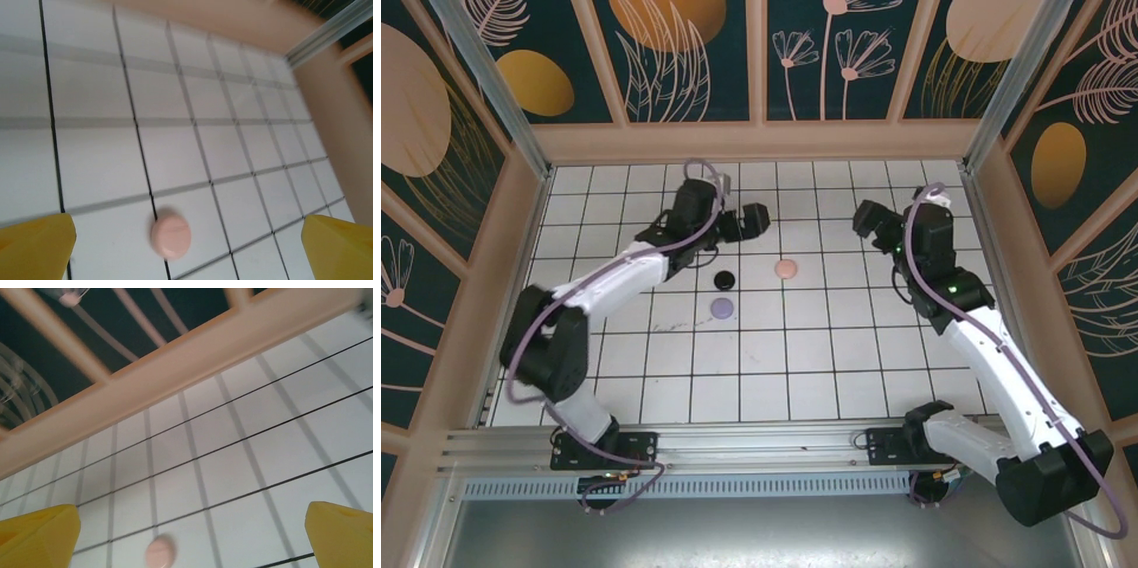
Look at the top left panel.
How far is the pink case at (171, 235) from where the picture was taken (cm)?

27.1 cm

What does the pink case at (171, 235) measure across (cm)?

4.9 cm

